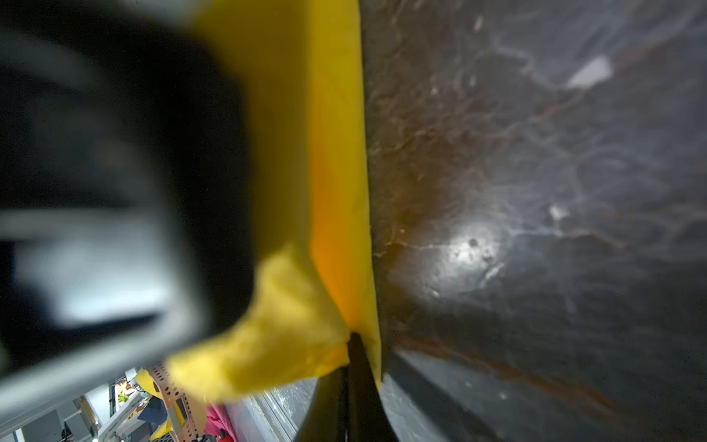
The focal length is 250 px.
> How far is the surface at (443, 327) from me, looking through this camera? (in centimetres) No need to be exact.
7 cm.
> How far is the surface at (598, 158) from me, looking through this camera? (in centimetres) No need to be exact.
4 cm.
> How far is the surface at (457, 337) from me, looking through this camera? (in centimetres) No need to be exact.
7 cm.
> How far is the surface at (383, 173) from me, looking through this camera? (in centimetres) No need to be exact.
7 cm.
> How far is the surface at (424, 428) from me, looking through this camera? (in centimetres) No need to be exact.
8 cm.
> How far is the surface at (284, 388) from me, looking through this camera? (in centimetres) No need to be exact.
20 cm.
